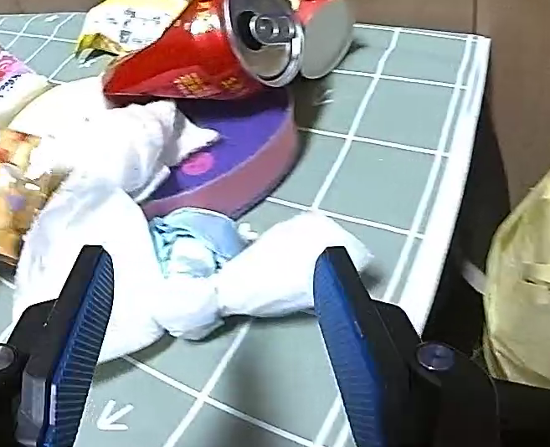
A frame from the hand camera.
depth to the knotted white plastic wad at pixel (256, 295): 19.0 cm
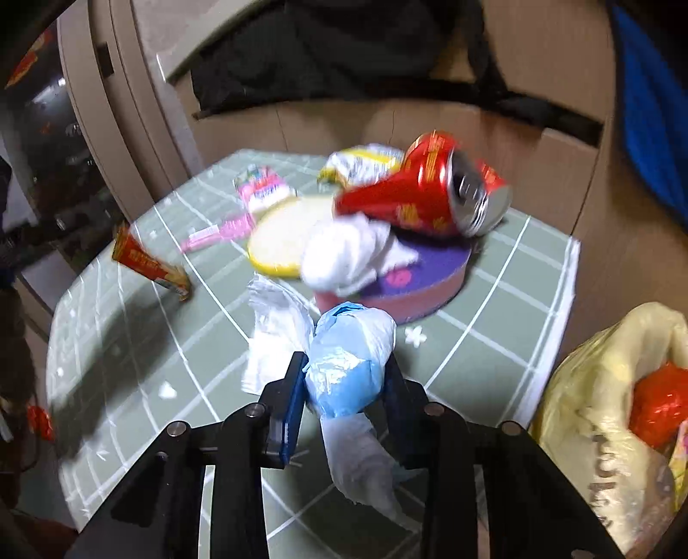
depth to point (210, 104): 43.8 cm
